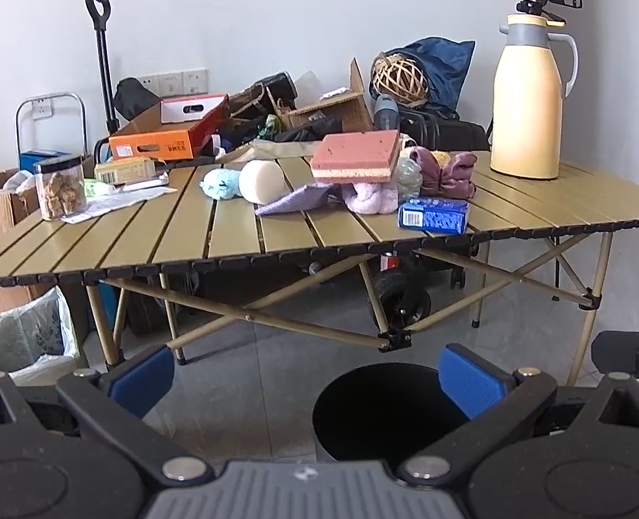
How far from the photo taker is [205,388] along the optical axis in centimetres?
95.2

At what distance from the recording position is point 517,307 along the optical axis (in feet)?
4.035

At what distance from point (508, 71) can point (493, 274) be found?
39.7 centimetres

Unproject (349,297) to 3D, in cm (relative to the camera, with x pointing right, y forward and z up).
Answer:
(9.8, 135.3, -12.2)

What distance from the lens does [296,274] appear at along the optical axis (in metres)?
1.509

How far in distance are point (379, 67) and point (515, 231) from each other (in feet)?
3.559

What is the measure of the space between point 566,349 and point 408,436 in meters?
0.657

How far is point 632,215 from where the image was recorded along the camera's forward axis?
1.656 ft

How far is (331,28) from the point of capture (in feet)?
4.365

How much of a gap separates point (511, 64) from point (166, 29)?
114.8cm

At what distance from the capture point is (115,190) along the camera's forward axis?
0.725 metres

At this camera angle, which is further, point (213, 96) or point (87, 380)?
point (213, 96)

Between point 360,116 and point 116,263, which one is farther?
point 360,116

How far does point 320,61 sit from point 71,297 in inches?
44.42

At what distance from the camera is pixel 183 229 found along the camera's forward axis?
0.503m

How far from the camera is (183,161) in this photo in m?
0.932

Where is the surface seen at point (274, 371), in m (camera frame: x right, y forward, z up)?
(-0.112, 1.018, -0.281)

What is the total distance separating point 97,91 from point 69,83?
12.3cm

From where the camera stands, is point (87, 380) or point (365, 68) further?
point (365, 68)

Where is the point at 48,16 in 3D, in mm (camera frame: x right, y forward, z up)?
(-993, 1088, 885)

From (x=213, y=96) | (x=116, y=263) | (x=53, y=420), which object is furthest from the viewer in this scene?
(x=213, y=96)

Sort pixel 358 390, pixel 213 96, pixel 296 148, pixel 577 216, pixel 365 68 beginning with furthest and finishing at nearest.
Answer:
pixel 365 68, pixel 213 96, pixel 296 148, pixel 358 390, pixel 577 216

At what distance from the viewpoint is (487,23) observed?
1.407 metres
